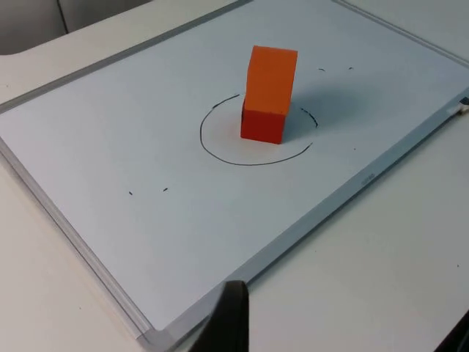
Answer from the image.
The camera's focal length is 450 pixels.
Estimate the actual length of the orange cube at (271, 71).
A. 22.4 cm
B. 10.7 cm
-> B
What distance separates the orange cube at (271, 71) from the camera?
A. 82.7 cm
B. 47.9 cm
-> B
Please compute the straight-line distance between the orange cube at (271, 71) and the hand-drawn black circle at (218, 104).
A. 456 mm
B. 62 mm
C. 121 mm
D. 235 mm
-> C
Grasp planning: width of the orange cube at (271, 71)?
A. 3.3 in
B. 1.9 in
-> B
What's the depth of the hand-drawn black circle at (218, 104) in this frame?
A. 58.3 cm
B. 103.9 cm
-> A
